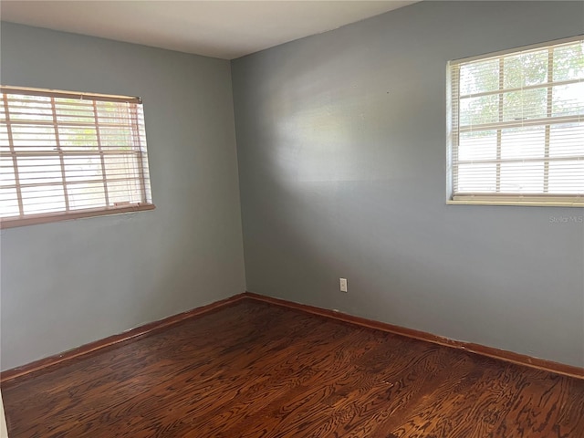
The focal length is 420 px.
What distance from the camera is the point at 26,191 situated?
2.91m

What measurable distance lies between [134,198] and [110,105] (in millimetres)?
764

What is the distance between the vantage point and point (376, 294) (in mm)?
3369

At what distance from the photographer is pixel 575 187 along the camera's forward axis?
95.8 inches

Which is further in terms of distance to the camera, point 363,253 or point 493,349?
point 363,253

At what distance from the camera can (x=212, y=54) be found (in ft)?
12.6

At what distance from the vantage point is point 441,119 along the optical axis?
2822mm

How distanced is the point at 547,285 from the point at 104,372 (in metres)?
2.93

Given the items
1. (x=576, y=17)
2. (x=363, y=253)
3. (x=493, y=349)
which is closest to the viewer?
(x=576, y=17)

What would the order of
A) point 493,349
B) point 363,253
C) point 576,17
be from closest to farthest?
point 576,17, point 493,349, point 363,253

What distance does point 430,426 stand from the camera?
2131 mm

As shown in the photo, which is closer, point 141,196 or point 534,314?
point 534,314

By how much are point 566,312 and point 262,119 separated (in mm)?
2810

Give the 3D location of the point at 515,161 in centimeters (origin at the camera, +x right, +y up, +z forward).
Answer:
(139, 36, 263)

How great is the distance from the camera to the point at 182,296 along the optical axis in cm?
386

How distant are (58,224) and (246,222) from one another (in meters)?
1.74

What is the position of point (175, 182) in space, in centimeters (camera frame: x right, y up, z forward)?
(-103, 32, 375)

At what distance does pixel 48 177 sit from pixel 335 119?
7.15 feet

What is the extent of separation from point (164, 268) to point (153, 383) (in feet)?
4.01

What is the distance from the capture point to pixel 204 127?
3936 millimetres

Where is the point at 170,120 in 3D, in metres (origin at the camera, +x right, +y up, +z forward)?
(-1.06, 0.85, 3.66)

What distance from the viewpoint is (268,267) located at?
417 centimetres
